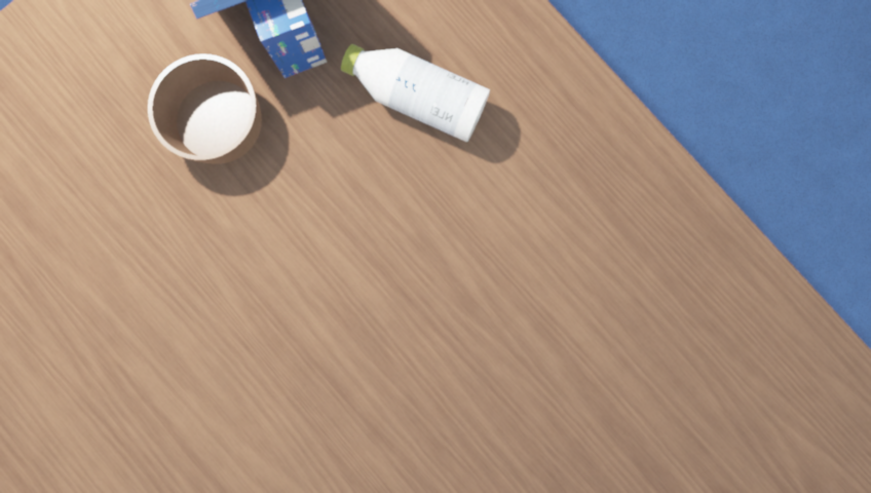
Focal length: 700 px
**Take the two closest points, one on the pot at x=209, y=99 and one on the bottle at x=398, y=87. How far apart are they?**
92 millimetres.

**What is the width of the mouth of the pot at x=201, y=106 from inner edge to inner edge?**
100 millimetres.

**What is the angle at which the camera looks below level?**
85°.

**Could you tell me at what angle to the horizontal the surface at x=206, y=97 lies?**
0°.

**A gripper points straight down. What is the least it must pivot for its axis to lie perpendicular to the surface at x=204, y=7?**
29°.

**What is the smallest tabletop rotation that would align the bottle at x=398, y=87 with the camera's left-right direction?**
25°.

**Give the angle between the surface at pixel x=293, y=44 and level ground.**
90°.

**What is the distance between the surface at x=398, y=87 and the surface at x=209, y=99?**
215 millimetres.

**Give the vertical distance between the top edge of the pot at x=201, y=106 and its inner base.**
51 millimetres.

